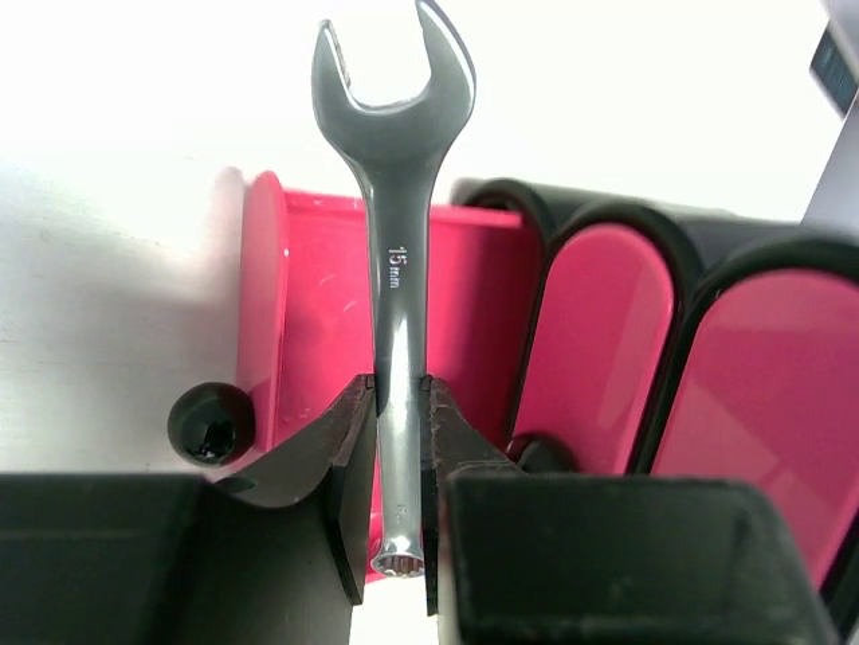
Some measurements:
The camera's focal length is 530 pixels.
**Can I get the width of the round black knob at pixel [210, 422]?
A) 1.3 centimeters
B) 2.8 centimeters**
B

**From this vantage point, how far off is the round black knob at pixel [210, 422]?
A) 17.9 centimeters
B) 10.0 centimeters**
A

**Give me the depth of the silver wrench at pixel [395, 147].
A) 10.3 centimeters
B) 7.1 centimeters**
A

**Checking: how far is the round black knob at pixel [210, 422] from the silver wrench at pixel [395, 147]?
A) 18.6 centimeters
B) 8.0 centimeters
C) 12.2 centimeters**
C

